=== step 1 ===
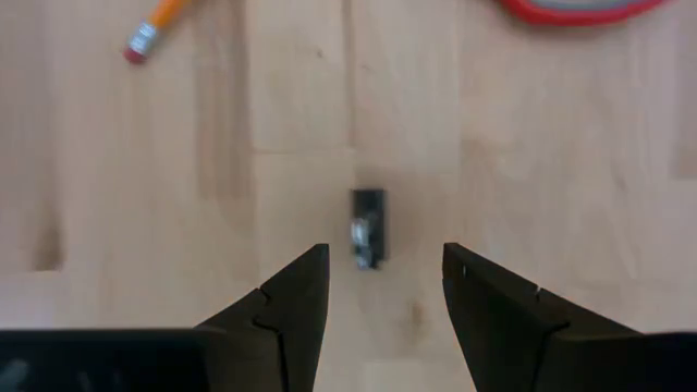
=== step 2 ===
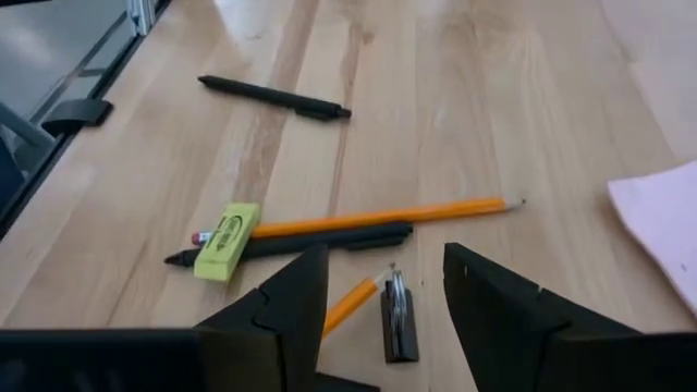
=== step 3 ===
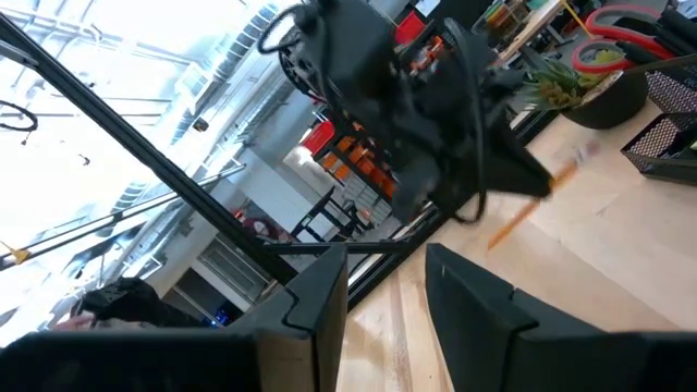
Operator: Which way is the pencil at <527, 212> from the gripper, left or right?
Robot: right
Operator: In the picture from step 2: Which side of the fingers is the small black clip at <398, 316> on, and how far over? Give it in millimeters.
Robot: right by 11 millimetres
